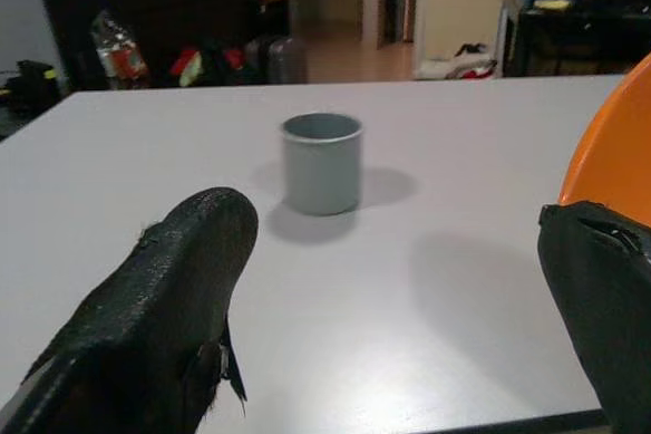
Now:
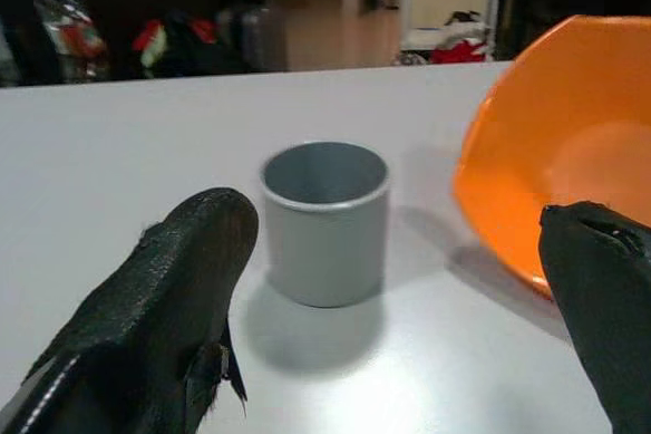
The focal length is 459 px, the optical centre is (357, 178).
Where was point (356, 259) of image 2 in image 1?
[343, 187]
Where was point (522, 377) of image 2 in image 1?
[449, 262]
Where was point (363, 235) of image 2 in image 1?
[348, 171]
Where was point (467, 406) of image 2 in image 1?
[409, 274]
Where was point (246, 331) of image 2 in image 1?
[268, 235]
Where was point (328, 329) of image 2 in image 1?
[323, 236]
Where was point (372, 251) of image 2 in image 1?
[355, 184]
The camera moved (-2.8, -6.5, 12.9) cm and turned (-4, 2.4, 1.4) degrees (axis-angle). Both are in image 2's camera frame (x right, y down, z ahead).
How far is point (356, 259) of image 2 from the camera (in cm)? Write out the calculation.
Same point in image 1: (343, 187)
Lens distortion: small
With the camera's turn undone = (343, 187) rotated by (4, -2.4, -1.4) degrees = (324, 155)
Parallax in y = 155 - 259 = -104 px
Pixels from centre = 155 - 178 = -23 px
Depth = (focal length * move down - pixels from centre * move ahead) / parallax = (459 * (-6.5) - (-23) * 12.9) / (-104) = (-2983.5 - (-296.7)) / (-104) = -2686.8 / (-104) = 25.8 cm
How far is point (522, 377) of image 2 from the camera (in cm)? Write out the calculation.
Same point in image 1: (449, 262)
Lens distortion: small
With the camera's turn undone = (449, 262) rotated by (4, -2.4, -1.4) degrees = (430, 227)
Parallax in y = 227 - 377 = -150 px
Pixels from centre = 227 - 178 = 49 px
Depth = (focal length * move down - pixels from centre * move ahead) / parallax = (459 * (-6.5) - 49 * 12.9) / (-150) = (-2983.5 - 632.1) / (-150) = -3615.6 / (-150) = 24.1 cm
